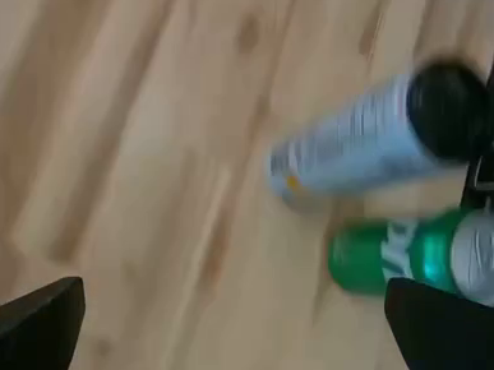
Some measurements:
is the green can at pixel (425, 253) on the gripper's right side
Yes.
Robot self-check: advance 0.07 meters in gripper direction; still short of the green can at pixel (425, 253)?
Yes.
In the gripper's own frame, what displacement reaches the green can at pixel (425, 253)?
0.131 meters to the right, 0.051 meters down, 0.144 meters forward.
